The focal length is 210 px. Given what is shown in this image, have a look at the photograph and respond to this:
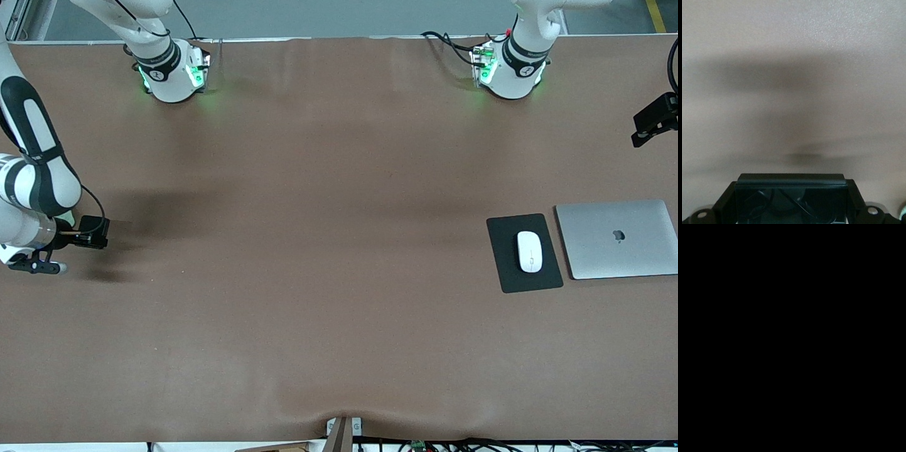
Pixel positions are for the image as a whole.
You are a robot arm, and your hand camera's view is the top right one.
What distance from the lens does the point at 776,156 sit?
0.179 m

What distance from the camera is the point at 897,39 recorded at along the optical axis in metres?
0.143

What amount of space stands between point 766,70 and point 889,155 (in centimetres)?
12.2

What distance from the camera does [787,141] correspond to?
0.174m

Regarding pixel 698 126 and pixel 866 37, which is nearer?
pixel 866 37

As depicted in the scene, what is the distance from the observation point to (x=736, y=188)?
0.138 metres

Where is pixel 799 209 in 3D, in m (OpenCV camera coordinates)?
(0.004, 0.064, 0.136)

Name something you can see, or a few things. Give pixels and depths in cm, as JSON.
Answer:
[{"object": "phone", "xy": [790, 199], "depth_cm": 13.6}]

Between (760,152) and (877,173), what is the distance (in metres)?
0.103

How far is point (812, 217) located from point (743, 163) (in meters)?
0.077

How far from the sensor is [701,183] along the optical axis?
0.193 m

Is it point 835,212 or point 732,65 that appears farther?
point 732,65

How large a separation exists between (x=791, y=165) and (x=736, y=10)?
128 mm

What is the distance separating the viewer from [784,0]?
14.2cm

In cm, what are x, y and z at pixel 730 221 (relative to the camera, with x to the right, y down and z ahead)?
(-3.9, 6.9, 13.2)

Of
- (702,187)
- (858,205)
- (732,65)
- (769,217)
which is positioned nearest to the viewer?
(858,205)

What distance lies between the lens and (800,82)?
0.158 meters

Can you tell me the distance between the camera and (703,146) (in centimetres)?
18.1
